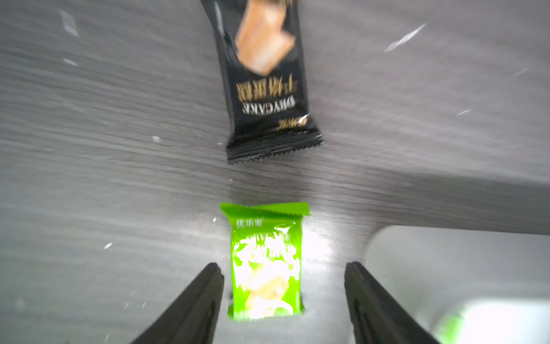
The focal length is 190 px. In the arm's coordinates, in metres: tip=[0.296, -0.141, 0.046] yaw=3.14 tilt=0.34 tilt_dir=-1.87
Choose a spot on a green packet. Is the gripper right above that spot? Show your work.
Green packet: pixel (266, 262)
Going straight down, the gripper lands at: (273, 248)
Error right in the picture ≈ -0.004 m
Error up in the picture ≈ -0.009 m
Picture right, in the arm's axes = (cos(yaw), sin(yaw)) = (cos(3.14), sin(3.14)) = (-1.000, 0.002)
Picture up, in the arm's axes = (-sin(yaw), cos(yaw)) = (-0.002, -1.000)
Move = error right · picture right + error up · picture up = -0.004 · (-1.000, 0.002) + (-0.009) · (-0.002, -1.000) = (0.004, 0.009) m
New position = tip + move = (0.296, -0.141) + (0.004, 0.009) = (0.300, -0.132) m
Length of the move = √(0.004² + 0.009²) = 0.010 m
Lined up (within 0.02 m)? 0.010 < 0.02, so yes
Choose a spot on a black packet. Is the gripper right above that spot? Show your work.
Black packet: pixel (265, 80)
Going straight down, the gripper lands at: (273, 248)
Error right in the picture ≈ -0.004 m
Error up in the picture ≈ 0.091 m
Picture right, in the arm's axes = (cos(yaw), sin(yaw)) = (cos(3.14), sin(3.14)) = (-1.000, 0.002)
Picture up, in the arm's axes = (-sin(yaw), cos(yaw)) = (-0.002, -1.000)
Move = error right · picture right + error up · picture up = -0.004 · (-1.000, 0.002) + 0.091 · (-0.002, -1.000) = (0.004, -0.091) m
New position = tip + move = (0.296, -0.141) + (0.004, -0.091) = (0.300, -0.232) m
Length of the move = √(0.004² + (-0.091)²) = 0.091 m
Lined up (within 0.02 m)? 0.091 ≥ 0.02, so no
